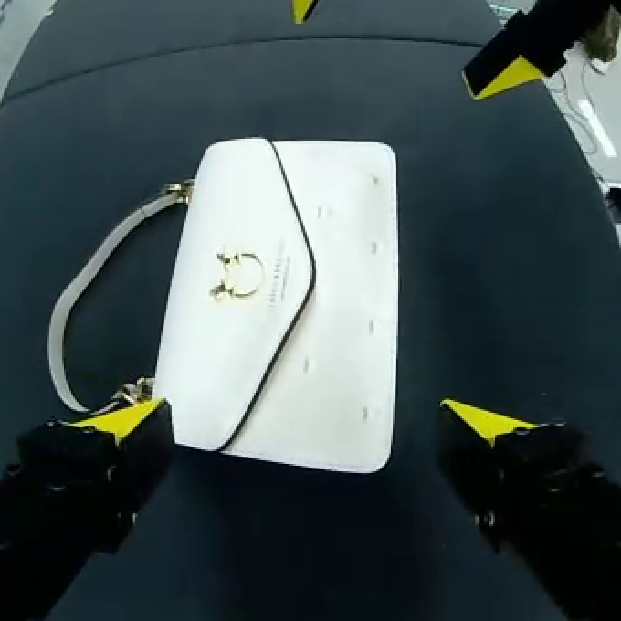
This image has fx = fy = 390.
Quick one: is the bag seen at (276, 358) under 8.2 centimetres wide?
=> no
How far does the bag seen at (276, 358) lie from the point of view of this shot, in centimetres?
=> I'd estimate 20.1 centimetres.
